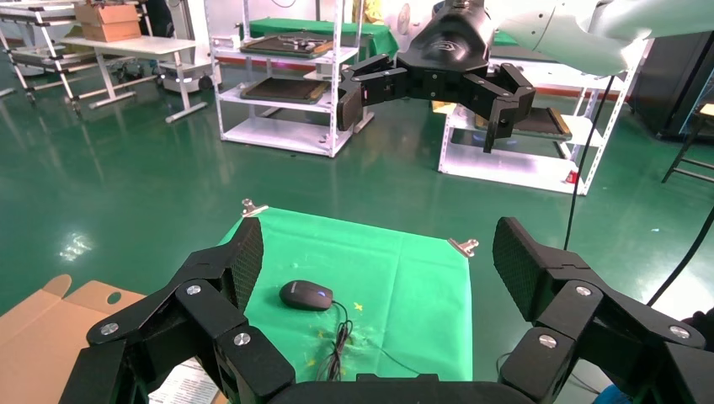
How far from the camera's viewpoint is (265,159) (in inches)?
106.19

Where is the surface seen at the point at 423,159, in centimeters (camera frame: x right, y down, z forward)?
(50.6, -35.9, 280.7)

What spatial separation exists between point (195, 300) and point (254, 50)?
102.63 inches

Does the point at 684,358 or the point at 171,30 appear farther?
the point at 171,30

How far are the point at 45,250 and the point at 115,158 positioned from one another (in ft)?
3.252

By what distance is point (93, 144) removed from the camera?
9.064ft

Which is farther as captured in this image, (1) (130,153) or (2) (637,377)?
(1) (130,153)

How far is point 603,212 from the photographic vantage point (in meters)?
2.174

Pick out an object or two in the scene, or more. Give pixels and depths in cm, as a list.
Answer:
- mouse (306, 295): 66.9 cm

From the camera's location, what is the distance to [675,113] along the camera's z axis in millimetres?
2958

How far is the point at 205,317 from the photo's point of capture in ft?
0.307

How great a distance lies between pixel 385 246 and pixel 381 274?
0.095m

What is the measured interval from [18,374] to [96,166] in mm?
2382

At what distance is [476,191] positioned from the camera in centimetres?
244.5

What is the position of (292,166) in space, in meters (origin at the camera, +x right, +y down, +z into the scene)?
(-0.468, -0.289, 2.635)

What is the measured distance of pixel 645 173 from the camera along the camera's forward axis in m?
2.627

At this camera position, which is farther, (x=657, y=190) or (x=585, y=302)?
(x=657, y=190)

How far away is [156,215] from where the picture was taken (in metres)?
2.072
